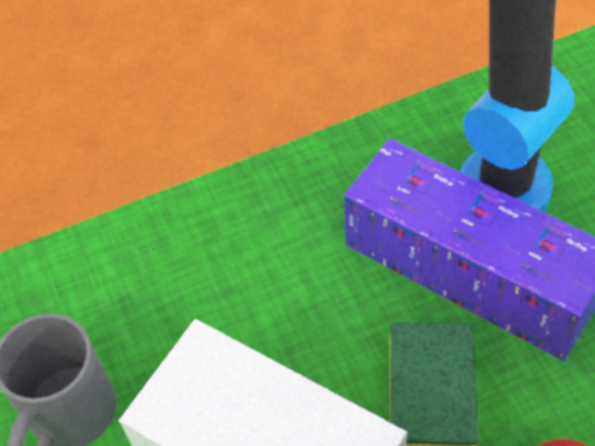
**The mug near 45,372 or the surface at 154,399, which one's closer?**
the surface at 154,399

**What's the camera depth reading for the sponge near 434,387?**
696 millimetres

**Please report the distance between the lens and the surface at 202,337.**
662 millimetres

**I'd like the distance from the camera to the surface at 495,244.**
713 millimetres

